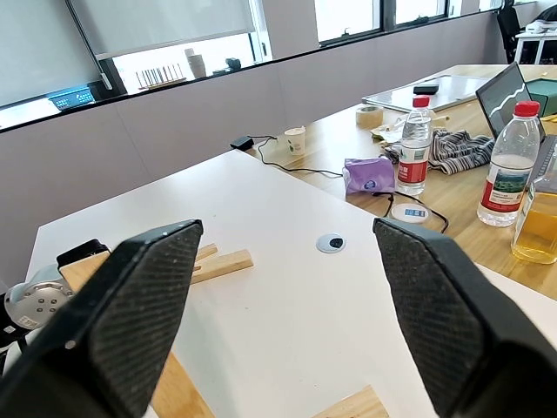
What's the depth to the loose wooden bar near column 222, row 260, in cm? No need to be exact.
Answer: Estimated at 53 cm.
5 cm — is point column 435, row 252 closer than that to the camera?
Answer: No
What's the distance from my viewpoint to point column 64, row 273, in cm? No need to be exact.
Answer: Somewhere near 23 cm.
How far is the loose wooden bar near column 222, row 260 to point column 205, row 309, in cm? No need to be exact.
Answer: Roughly 10 cm.
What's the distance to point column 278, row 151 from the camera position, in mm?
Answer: 1050 mm.
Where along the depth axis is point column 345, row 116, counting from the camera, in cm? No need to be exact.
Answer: I'd estimate 128 cm.
